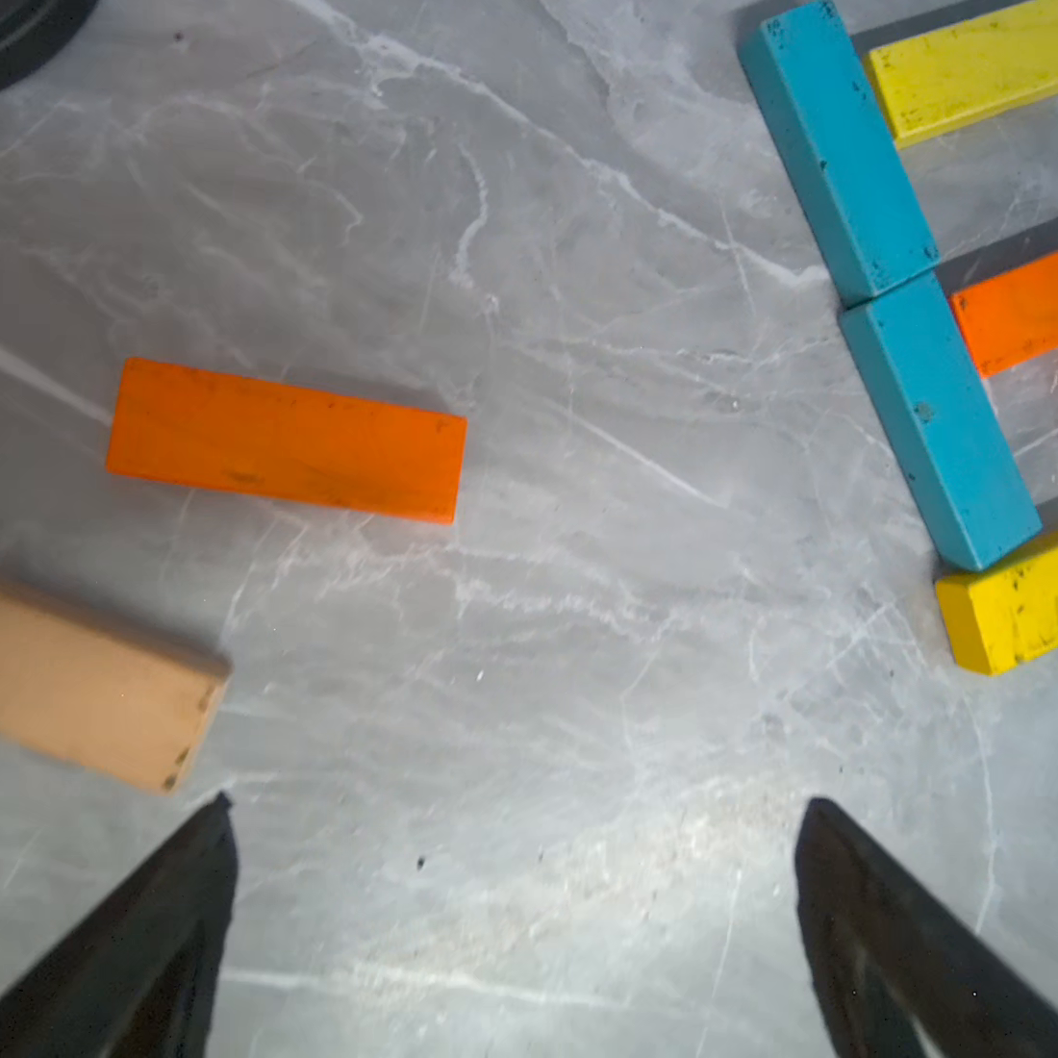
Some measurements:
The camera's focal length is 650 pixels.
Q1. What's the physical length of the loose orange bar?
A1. roughly 3.5 in

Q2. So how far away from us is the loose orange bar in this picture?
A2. roughly 6.7 in

